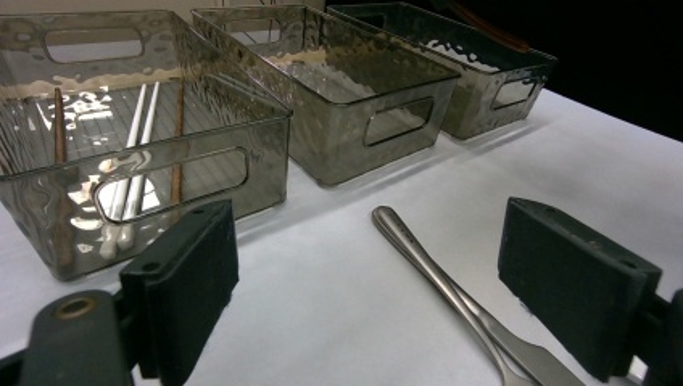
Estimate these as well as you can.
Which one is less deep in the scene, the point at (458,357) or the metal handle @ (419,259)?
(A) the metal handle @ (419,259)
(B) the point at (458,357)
B
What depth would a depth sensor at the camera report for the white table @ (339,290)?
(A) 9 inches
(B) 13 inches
A
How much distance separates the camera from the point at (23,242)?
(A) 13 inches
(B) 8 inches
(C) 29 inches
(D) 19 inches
B
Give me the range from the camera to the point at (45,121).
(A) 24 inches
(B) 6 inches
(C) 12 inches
C
